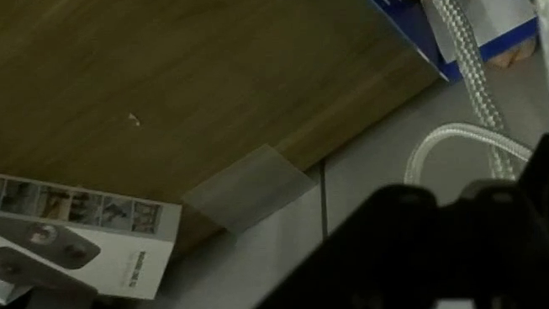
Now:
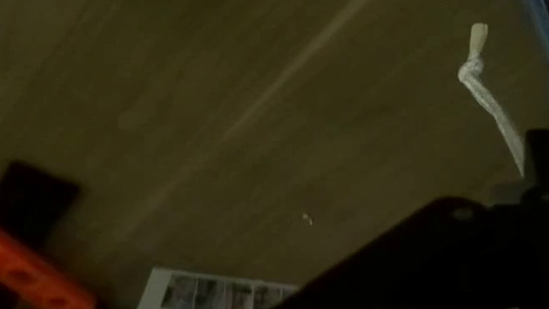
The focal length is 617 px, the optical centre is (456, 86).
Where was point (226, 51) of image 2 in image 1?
out of view
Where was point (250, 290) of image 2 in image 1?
[68, 196]
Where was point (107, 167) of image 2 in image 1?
out of view
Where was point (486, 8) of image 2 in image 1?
out of view
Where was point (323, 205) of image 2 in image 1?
[151, 106]
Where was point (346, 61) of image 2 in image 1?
out of view
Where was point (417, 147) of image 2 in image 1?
[251, 50]
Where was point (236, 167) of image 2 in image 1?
[54, 56]
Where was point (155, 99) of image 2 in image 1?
out of view
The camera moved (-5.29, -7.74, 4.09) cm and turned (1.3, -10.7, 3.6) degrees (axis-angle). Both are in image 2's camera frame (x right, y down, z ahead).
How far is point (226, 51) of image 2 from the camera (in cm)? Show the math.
Same point in image 1: out of view, so can't triangulate
Depth by eye ≈ 55.7 cm
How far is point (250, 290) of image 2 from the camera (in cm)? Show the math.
Same point in image 1: (68, 196)
Lens distortion: small
Without the rotation = (68, 196) rotated by (-1.3, 10.7, -3.6) degrees = (219, 219)
Disparity in y = 219 − 290 = -71 px
Pixels from centre = 219 − 86 = 133 px
Depth = (focal length × move down − pixels from centre × move ahead) / disparity = (617 × (-7.74) − 133 × 4.09) / (-71) = (-4775.58 − 543.97) / (-71) = -5319.55 / (-71) = 74.9 cm
